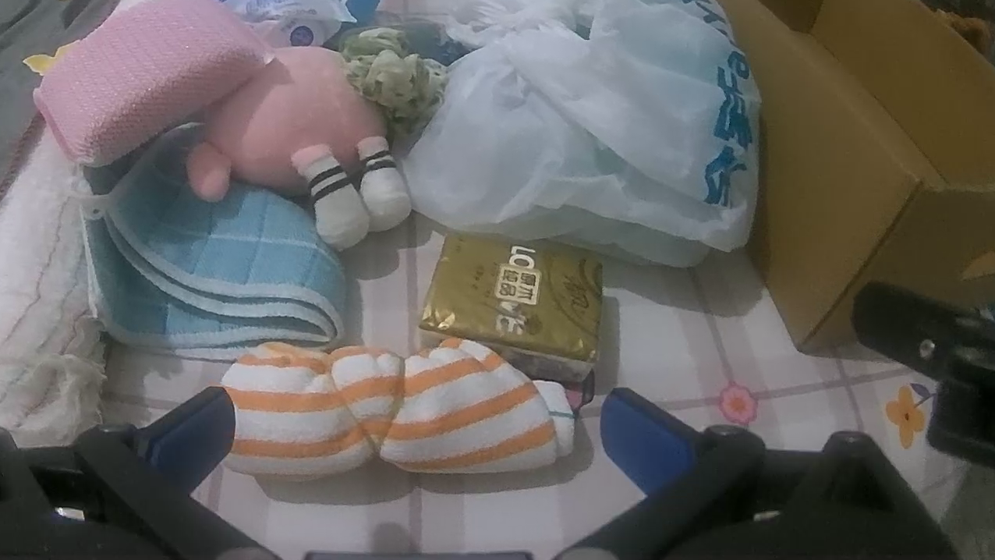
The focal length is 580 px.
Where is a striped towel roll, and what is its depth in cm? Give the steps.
Position in the image: (449, 409)
Edge pixels: (397, 356), (399, 467)
Apparent span = sqrt((399 - 397)^2 + (467 - 356)^2) = 111 px
Physical span: about 4.0 cm
Depth = focal length * physical span / apparent span = 580 * 4.0 / 111 = 20.9 cm
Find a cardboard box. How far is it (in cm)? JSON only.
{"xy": [895, 149], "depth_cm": 17.5}
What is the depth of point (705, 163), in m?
0.218
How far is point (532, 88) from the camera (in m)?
0.250
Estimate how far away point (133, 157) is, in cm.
24.8
